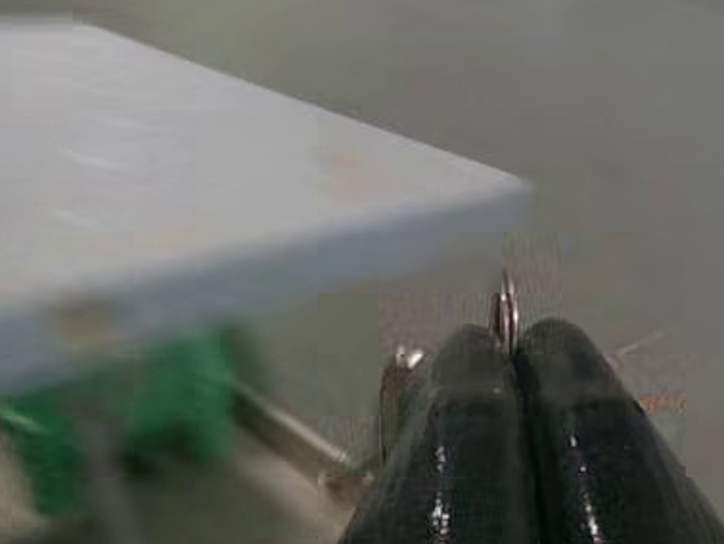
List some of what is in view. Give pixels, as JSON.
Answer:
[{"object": "small metal key ring", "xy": [506, 313]}]

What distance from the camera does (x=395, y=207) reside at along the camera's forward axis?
52.2 centimetres

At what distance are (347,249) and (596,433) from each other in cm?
42.4

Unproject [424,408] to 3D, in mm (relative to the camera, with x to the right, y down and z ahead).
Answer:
(6, 13, 74)

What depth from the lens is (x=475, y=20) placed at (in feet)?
2.830

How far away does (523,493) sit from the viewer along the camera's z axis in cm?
6.4

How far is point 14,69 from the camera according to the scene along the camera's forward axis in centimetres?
86.6

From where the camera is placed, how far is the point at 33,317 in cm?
37.0

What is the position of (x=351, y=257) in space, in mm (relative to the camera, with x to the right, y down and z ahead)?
(-5, -8, 492)

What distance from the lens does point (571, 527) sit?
6.1 centimetres

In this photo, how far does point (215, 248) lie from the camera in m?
0.442

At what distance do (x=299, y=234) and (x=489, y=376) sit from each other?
39.4 cm

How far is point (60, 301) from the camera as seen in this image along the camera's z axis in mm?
377
